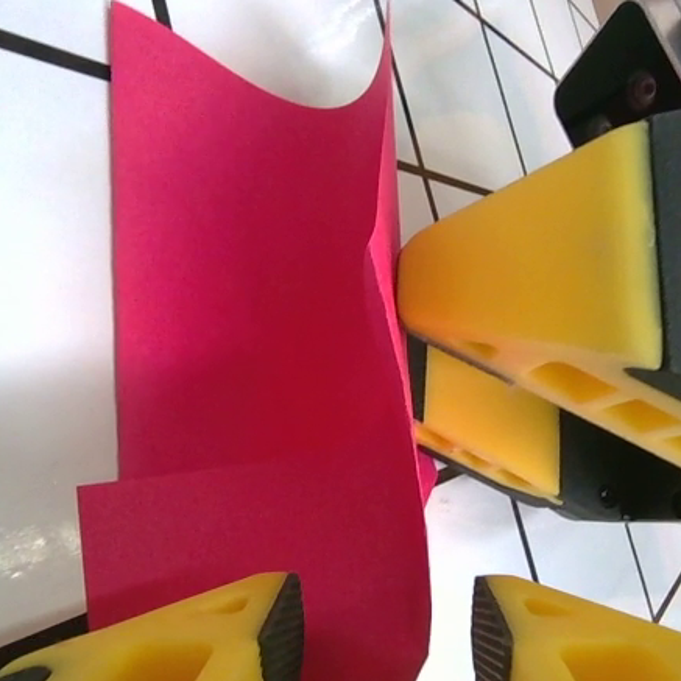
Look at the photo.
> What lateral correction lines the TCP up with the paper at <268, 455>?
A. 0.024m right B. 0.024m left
B
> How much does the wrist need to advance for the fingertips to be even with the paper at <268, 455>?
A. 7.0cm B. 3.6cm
B
